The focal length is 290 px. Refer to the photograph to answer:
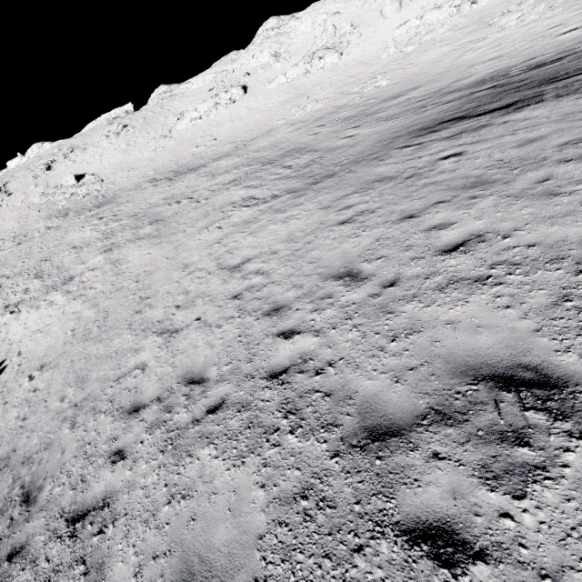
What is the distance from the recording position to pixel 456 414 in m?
3.38

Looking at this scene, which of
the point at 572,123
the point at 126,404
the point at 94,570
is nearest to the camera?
the point at 94,570

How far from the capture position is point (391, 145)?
14.2 m

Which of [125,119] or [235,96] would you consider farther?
[125,119]

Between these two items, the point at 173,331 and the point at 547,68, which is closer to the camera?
the point at 173,331

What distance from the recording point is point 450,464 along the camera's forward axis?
3.02 metres

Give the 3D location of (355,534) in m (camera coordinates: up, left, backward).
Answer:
(-2.41, -0.64, -2.89)

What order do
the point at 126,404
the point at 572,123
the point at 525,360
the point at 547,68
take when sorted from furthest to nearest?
1. the point at 547,68
2. the point at 572,123
3. the point at 126,404
4. the point at 525,360

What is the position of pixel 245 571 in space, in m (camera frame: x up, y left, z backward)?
(-2.99, 0.49, -3.11)

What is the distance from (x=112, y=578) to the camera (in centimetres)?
383

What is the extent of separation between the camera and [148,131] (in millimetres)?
48656

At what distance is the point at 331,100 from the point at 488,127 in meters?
29.9

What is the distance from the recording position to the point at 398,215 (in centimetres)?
799

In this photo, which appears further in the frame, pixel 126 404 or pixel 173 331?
pixel 173 331

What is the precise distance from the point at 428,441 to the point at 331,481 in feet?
3.99

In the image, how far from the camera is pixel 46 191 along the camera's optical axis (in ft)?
140

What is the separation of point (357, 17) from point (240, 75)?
2049 centimetres

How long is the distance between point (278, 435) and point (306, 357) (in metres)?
1.48

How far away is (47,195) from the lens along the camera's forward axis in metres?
40.9

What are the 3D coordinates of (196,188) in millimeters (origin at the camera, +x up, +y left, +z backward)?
(8937, 8222, -25422)

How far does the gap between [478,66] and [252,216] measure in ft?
80.8

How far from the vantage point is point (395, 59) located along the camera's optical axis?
35.4 meters

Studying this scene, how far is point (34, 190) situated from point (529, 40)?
201 feet
